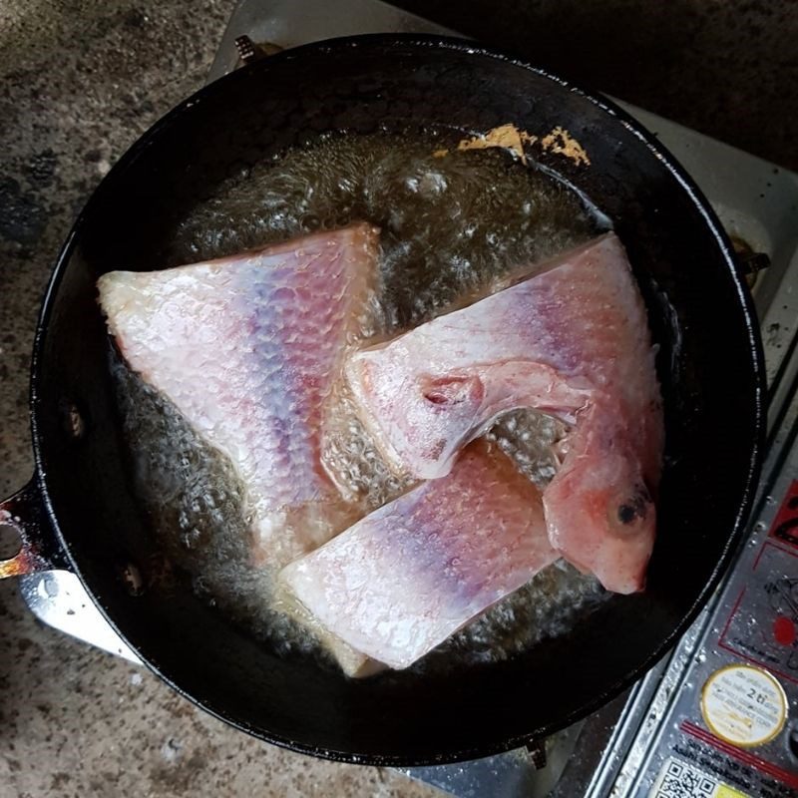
Query: Find the true width of the pan interior. In centimetres, please. A rough figure will do.
Result: 29 centimetres
Query: How wide should I open the fingers to get around the sticker on stove @ (743, 705) (centimetres)? A rough figure will do.
Result: 4 centimetres
Query: i wonder if the pan rim is wider than 70 centimetres
Result: no
Query: Please work out how wide the fish head is. In centimetres, please. A rough figure will do.
Result: 4 centimetres
Query: I'd like the distance from the camera to the sticker on stove @ (743, 705). In centimetres, please. A rough figure will do.
Result: 55 centimetres
